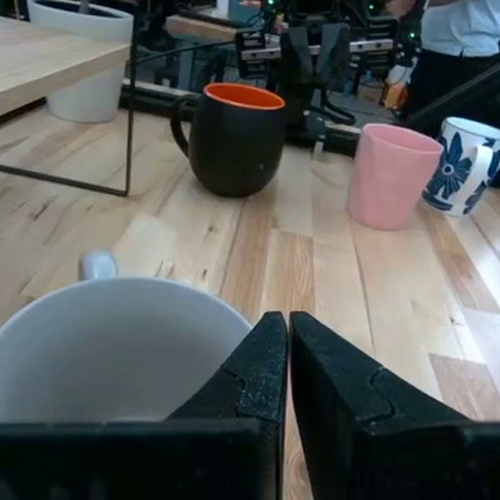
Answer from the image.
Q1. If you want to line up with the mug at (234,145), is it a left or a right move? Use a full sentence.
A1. Relative to the gripper, the mug at (234,145) is on the left.

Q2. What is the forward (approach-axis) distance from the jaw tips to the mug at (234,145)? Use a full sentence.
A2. The axial distance from the jaws to the mug at (234,145) is 40.4 cm.

